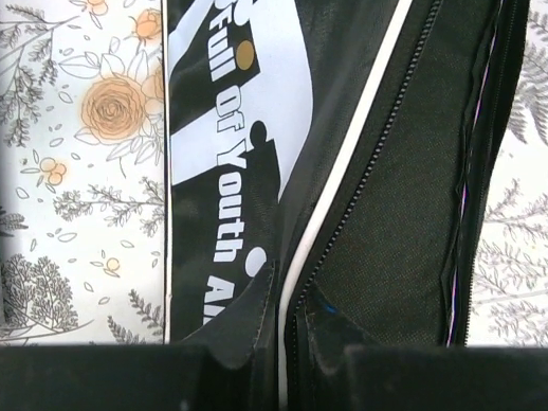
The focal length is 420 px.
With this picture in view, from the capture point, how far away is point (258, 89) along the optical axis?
165 mm

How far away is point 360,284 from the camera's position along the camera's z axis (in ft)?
0.67

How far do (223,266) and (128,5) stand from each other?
0.608 feet

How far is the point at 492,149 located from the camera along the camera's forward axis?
241 millimetres

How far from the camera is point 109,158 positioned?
251 millimetres

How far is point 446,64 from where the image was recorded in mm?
223

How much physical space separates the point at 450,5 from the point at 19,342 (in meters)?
0.31

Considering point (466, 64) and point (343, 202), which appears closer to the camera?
point (343, 202)

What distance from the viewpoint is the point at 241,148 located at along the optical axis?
17.2 cm

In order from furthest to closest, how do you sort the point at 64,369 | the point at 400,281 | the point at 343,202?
the point at 400,281, the point at 343,202, the point at 64,369

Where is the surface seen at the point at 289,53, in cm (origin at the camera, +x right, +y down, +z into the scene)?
(0.6, -5.5, 15.3)

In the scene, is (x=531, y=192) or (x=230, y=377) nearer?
(x=230, y=377)

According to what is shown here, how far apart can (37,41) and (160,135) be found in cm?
9.8

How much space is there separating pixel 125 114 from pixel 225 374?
237mm

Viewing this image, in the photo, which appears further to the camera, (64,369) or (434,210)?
(434,210)

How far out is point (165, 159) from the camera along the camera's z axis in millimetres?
246

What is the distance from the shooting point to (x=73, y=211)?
249 mm

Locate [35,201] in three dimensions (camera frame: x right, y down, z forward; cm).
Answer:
(-14.2, -0.2, 25.1)

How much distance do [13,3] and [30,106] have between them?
2.63 inches

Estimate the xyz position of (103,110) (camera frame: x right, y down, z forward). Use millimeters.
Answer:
(-102, -57, 255)

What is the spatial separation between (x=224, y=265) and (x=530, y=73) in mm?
212

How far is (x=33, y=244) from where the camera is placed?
0.25 meters

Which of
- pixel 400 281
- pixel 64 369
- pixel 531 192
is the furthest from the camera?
pixel 531 192
